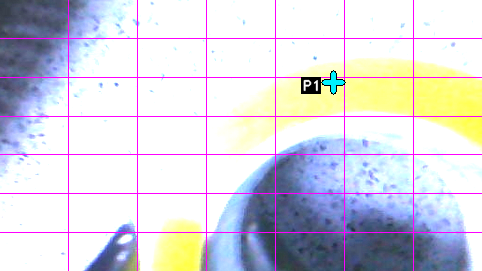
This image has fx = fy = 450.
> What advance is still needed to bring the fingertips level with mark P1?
~2.2 cm.
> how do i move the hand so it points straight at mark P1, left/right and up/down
Right by 3.9 cm / up by 4.0 cm.
